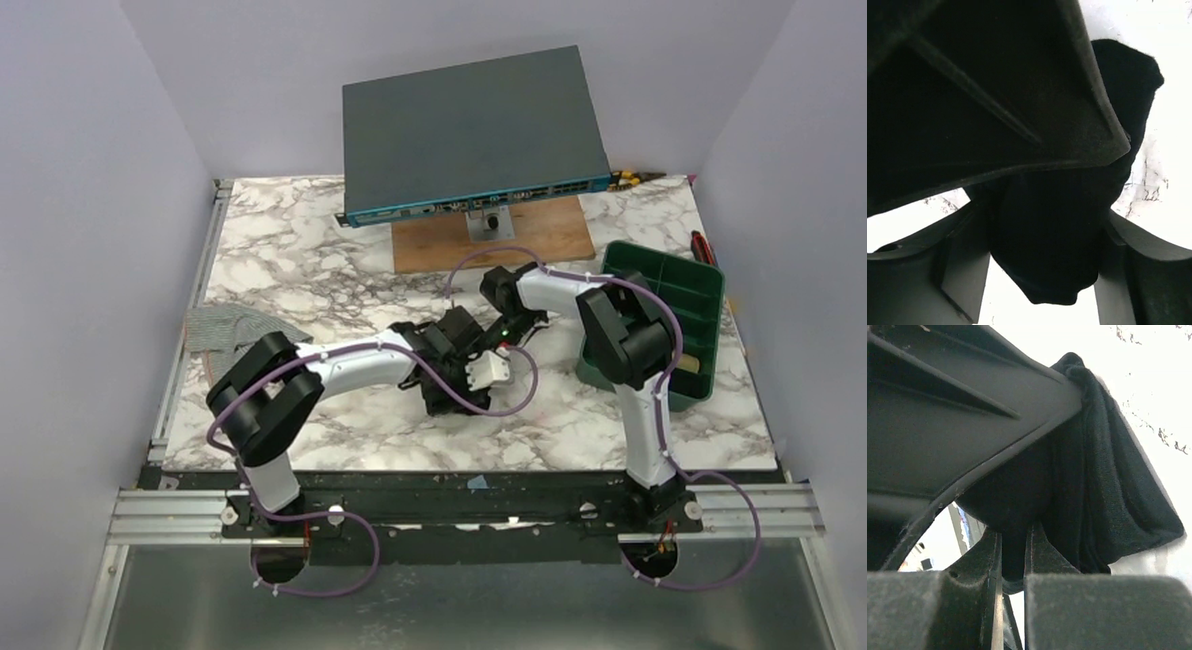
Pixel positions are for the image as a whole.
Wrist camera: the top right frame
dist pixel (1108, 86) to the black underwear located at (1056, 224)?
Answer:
Roughly 5.2 cm
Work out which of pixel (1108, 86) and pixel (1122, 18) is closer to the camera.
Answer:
Pixel (1108, 86)
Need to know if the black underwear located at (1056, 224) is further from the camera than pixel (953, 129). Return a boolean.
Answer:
True
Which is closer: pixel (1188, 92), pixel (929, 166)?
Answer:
Pixel (929, 166)
